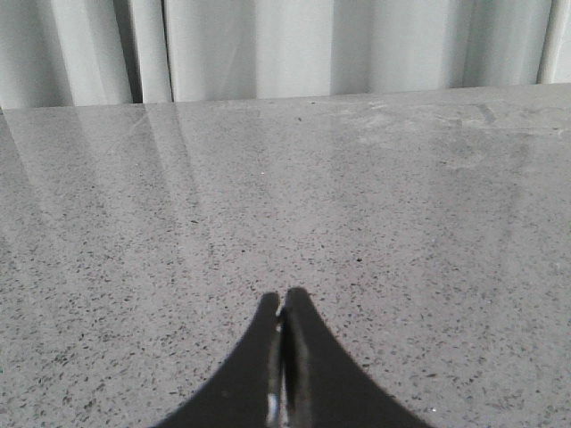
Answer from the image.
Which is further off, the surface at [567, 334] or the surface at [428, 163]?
surface at [428, 163]
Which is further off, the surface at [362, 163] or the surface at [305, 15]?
surface at [305, 15]
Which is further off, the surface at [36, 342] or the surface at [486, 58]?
surface at [486, 58]
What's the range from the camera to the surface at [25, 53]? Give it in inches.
24.9
